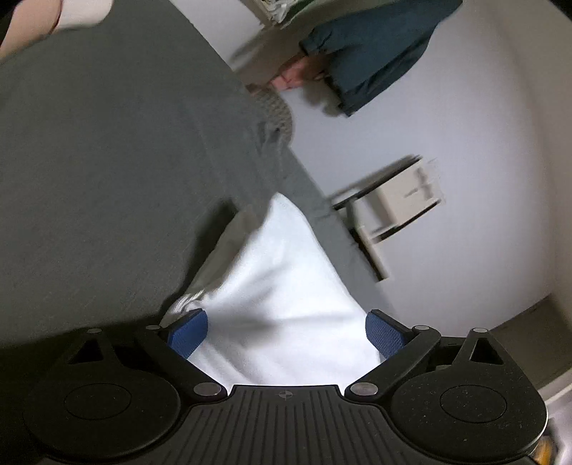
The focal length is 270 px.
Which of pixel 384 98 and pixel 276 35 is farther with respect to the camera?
pixel 384 98

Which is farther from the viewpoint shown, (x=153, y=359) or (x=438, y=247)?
(x=438, y=247)

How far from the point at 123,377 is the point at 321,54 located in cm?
128.2

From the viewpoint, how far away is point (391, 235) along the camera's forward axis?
1.711m

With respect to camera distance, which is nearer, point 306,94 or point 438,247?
point 306,94

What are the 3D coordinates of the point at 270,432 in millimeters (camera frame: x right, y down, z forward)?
(-3, 39, 50)

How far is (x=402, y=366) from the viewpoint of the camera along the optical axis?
71mm

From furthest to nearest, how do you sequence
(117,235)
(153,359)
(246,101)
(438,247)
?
(438,247) → (246,101) → (117,235) → (153,359)

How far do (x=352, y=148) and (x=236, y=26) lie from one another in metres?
0.975

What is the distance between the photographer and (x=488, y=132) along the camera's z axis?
49.16 inches

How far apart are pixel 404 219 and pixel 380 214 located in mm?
162

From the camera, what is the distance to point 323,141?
4.912 ft

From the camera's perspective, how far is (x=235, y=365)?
141mm

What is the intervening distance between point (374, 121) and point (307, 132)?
15.78 inches

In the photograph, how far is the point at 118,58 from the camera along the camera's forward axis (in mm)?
148

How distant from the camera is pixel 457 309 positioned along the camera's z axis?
1979 mm

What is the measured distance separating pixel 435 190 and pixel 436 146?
29.1 cm

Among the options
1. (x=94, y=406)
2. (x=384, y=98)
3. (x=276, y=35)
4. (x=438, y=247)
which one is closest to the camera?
(x=94, y=406)

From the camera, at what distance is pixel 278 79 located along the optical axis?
104.4 centimetres

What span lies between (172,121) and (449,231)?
1936mm

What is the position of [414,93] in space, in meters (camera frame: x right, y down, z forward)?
(0.764, -0.915, 1.230)

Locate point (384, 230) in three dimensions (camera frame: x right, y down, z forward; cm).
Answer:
(67.5, -14.3, 169.9)

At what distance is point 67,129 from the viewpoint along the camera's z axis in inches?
4.01
